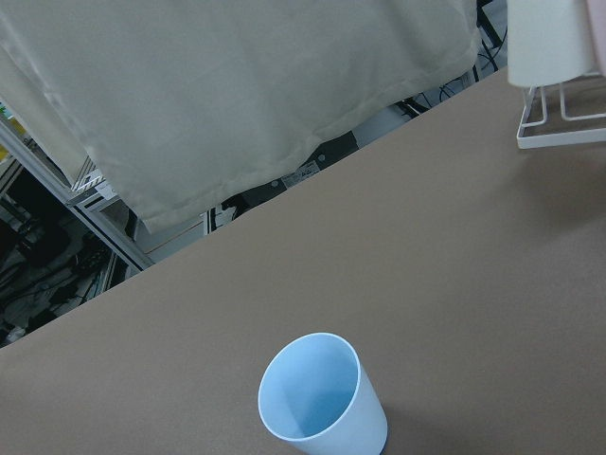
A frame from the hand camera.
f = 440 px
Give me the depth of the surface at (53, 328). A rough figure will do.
approx. 0.68 m
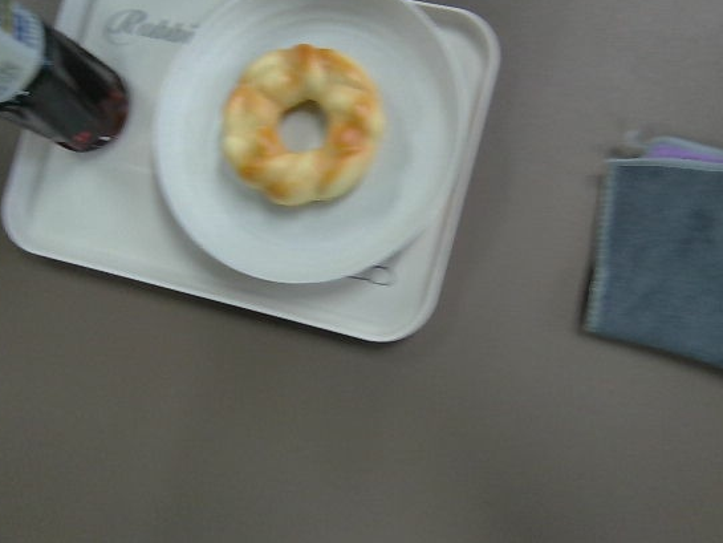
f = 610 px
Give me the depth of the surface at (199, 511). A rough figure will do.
approx. 0.40 m
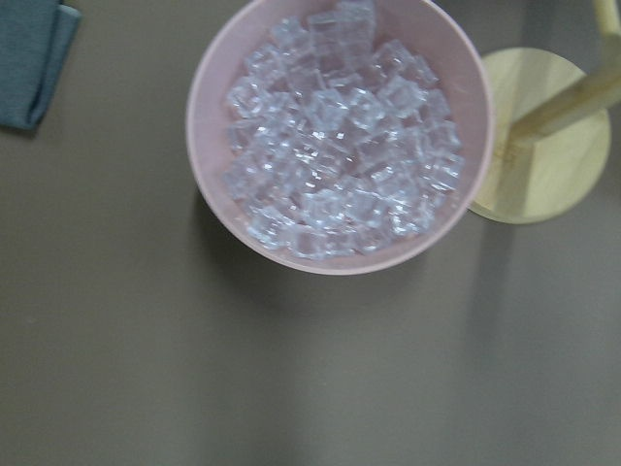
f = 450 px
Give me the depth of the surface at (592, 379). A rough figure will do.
approx. 0.38 m
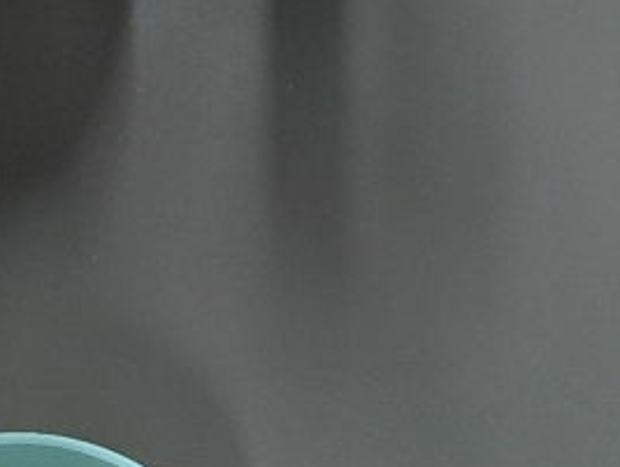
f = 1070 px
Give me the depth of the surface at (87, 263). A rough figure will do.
approx. 0.34 m
